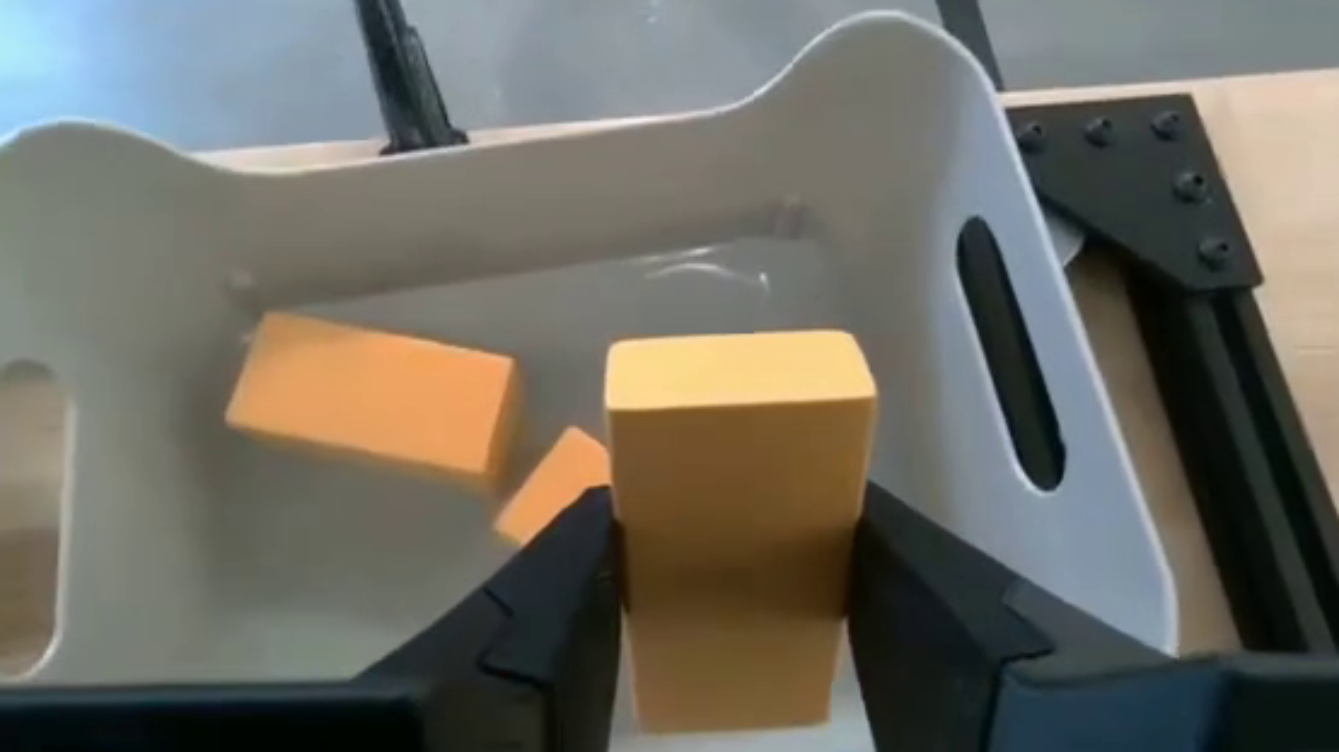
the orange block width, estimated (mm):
27
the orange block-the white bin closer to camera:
orange block
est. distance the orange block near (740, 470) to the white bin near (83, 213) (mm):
154
